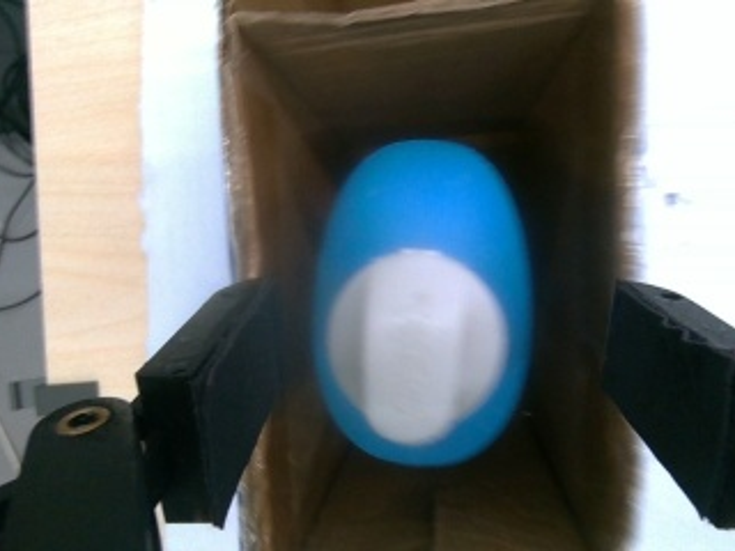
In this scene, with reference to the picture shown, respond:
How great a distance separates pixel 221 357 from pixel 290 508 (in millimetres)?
81

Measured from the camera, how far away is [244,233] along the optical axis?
12.8 cm

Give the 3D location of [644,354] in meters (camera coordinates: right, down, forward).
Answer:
(0.047, 0.014, 0.082)

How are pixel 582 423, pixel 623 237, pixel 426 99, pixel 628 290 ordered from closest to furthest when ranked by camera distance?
pixel 628 290 < pixel 623 237 < pixel 582 423 < pixel 426 99

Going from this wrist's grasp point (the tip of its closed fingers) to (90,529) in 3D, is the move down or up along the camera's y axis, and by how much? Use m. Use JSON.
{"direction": "down", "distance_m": 0.017}

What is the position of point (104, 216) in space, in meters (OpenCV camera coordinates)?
(-0.169, -0.038, 0.329)

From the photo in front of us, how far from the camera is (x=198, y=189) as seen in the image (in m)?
0.303

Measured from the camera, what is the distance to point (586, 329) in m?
0.135

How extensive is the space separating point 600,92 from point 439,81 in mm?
60

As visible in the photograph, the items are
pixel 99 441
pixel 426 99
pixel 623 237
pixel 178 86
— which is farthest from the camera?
pixel 178 86

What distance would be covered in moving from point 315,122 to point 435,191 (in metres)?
0.088

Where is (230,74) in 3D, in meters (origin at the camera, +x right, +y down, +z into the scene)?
(-0.034, -0.050, 0.125)

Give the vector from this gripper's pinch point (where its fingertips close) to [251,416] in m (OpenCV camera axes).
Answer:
(-0.035, 0.016, -0.027)

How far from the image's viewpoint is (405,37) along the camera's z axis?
0.136m

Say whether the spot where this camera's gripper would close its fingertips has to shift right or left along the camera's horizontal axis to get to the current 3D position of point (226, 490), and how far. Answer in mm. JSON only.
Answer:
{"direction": "left", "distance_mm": 37}

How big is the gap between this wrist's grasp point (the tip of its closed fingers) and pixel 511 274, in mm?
23

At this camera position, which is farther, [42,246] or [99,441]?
[42,246]

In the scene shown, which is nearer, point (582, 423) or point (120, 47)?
point (582, 423)

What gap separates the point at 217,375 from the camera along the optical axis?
0.073m

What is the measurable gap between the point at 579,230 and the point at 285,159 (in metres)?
0.091

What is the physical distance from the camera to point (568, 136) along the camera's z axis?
5.89 inches

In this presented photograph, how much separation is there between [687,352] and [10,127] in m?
1.253

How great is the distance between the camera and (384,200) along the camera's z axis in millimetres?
122

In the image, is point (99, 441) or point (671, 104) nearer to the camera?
point (99, 441)

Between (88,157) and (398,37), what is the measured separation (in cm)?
27.0

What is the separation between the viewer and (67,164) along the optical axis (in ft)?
1.089

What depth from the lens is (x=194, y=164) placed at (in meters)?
0.304
